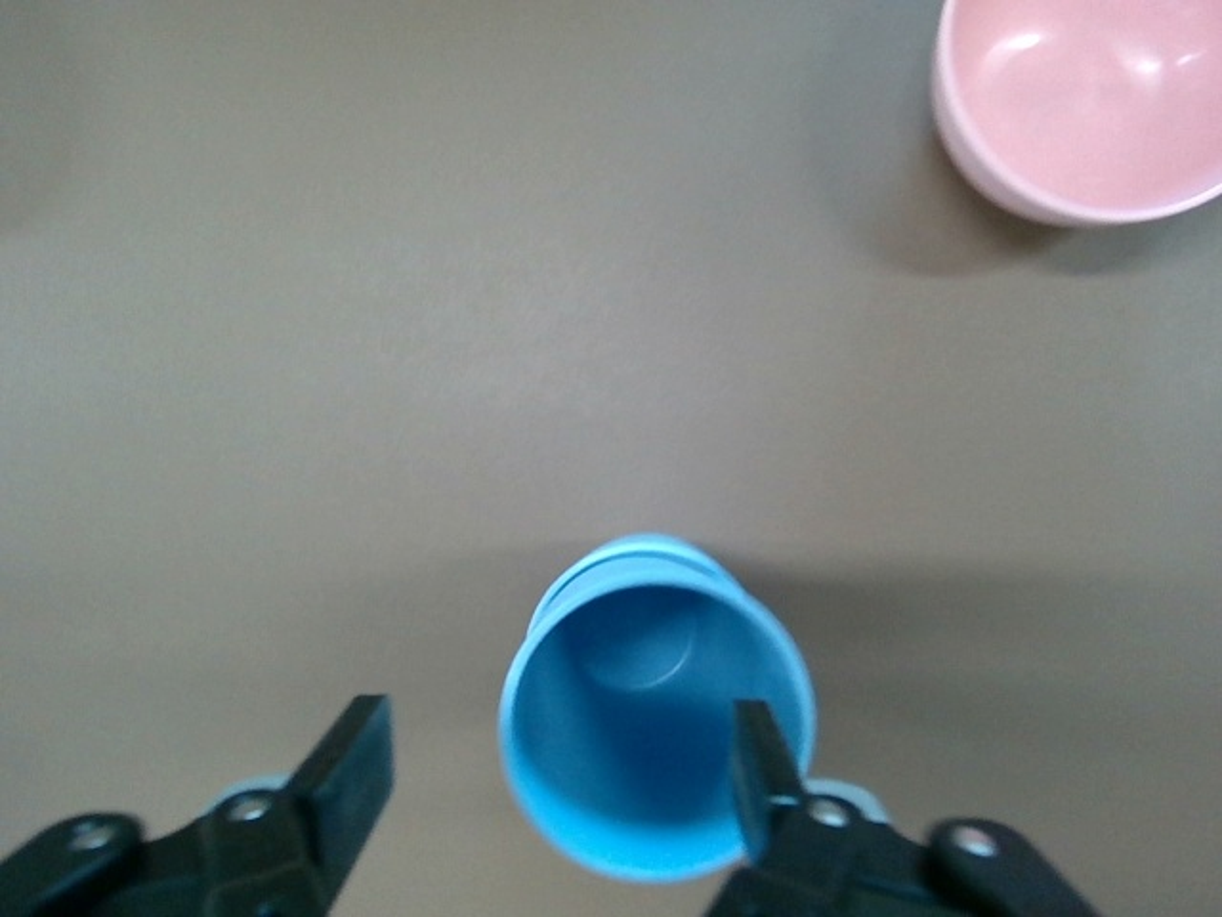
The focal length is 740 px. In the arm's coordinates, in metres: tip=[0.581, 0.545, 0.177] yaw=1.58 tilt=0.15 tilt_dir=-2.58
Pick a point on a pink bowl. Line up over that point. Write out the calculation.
Pink bowl: at (1075, 106)
Going straight down, the gripper lands at: (618, 600)
Gap right in the picture: about 0.205 m
Gap up in the picture: about 0.214 m
Picture right, in the arm's axes = (cos(yaw), sin(yaw)) = (cos(1.58), sin(1.58)) = (-0.009, 1.000)
Picture up, in the arm's axes = (-sin(yaw), cos(yaw)) = (-1.000, -0.009)
Move = gap right * picture right + gap up * picture up = 0.205 * (-0.009, 1.000) + 0.214 * (-1.000, -0.009) = (-0.216, 0.203) m
New position = tip + move = (0.581, 0.545) + (-0.216, 0.203) = (0.365, 0.748) m
Distance to move = sqrt((-0.216)^2 + 0.203^2) = 0.296 m
Lined up before moving (within 0.02 m)? 0.296 >= 0.02, so no
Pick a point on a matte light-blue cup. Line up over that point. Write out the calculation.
Matte light-blue cup: at (646, 640)
Going straight down, the gripper lands at: (618, 600)
Gap right in the picture: about 0.012 m
Gap up in the picture: about -0.018 m
Picture right, in the arm's axes = (cos(yaw), sin(yaw)) = (cos(1.58), sin(1.58)) = (-0.009, 1.000)
Picture up, in the arm's axes = (-sin(yaw), cos(yaw)) = (-1.000, -0.009)
Move = gap right * picture right + gap up * picture up = 0.012 * (-0.009, 1.000) + (-0.018) * (-1.000, -0.009) = (0.018, 0.012) m
New position = tip + move = (0.581, 0.545) + (0.018, 0.012) = (0.599, 0.557) m
Distance to move = sqrt(0.018^2 + 0.012^2) = 0.022 m
Lined up before moving (within 0.02 m)? 0.022 >= 0.02, so no
